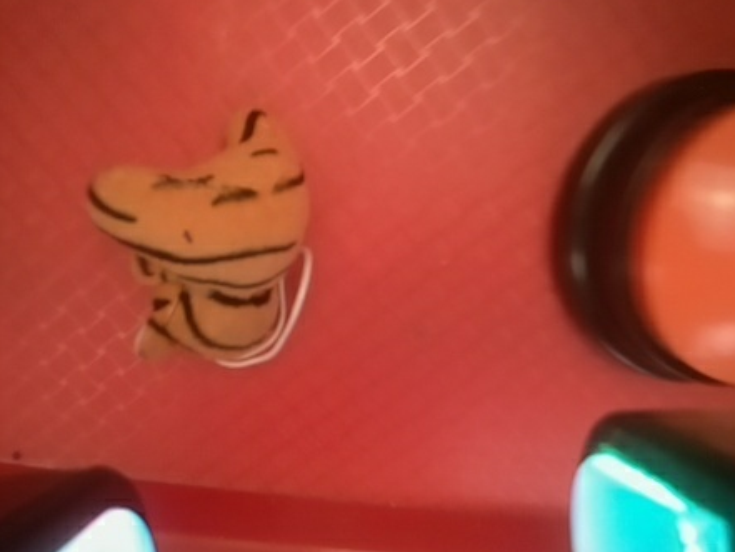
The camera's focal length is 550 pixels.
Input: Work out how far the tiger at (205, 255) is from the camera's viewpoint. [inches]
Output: 4.2 inches.
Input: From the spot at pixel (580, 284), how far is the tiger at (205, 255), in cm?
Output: 9.6 centimeters.
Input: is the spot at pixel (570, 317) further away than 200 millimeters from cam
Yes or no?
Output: No.
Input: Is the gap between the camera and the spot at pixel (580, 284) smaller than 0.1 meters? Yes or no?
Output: No.
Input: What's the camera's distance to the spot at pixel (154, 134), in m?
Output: 0.140 meters.
